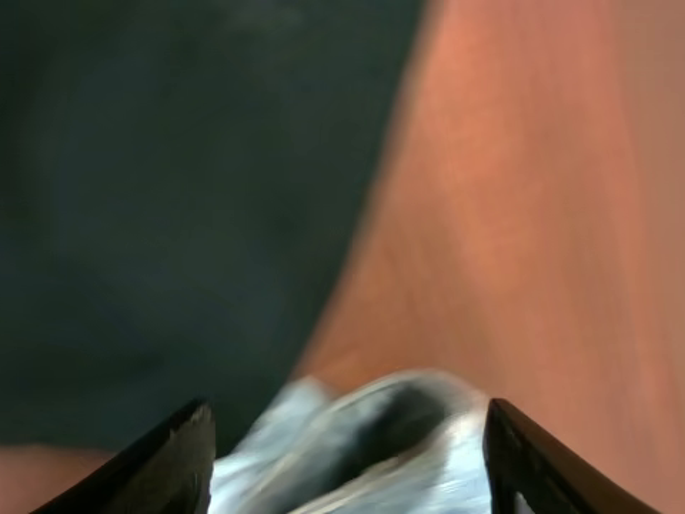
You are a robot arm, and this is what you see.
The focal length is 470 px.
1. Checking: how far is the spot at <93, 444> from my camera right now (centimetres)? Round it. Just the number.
15
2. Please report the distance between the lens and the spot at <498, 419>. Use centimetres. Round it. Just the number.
9
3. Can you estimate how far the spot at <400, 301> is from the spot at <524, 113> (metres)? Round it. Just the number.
0.15
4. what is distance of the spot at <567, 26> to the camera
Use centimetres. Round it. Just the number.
31
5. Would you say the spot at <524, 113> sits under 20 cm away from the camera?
Nope
